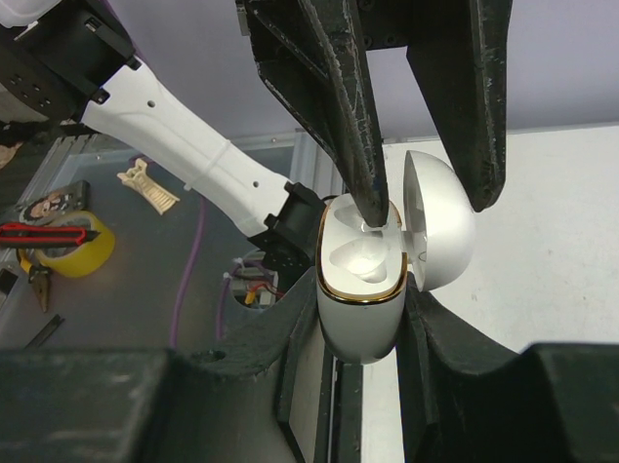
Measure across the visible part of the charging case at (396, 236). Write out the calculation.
Physical size: about 4.9 cm
Edges: (320, 320), (454, 173)
Apparent size = sqrt((454 - 320)^2 + (320 - 173)^2) = 199 px
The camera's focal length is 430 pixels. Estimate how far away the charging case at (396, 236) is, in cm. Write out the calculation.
Distance from the camera = focal length * physical size / apparent size = 430 * 4.9 / 199 = 10.6 cm
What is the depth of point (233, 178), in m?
0.429
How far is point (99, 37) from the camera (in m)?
0.358
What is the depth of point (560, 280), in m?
0.531
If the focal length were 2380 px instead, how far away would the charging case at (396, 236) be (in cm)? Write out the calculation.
Distance from the camera = focal length * physical size / apparent size = 2380 * 4.9 / 199 = 58.6 cm
